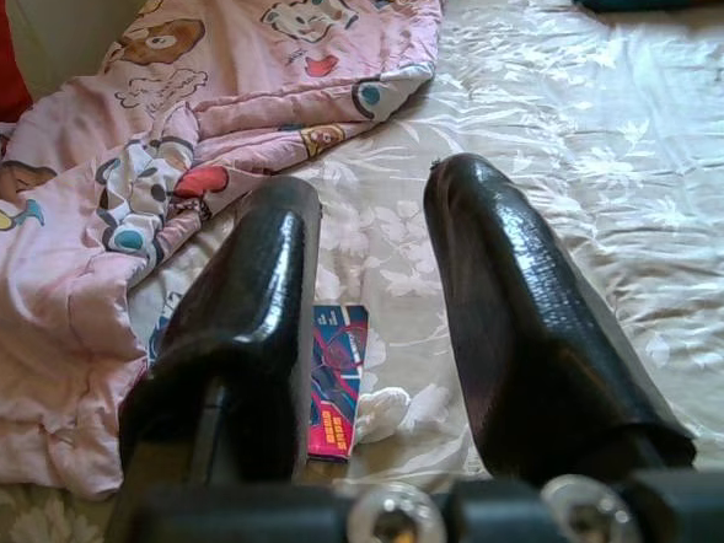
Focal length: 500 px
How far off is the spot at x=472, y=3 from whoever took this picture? Roughly 1062 mm.
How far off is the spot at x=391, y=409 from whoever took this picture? Roughly 429 mm.
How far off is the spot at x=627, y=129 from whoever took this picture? Roughly 726 mm.
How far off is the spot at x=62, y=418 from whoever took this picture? Roughly 415 mm.
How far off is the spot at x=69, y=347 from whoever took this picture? Roughly 431 mm.
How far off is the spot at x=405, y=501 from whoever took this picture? Roughly 56 mm.
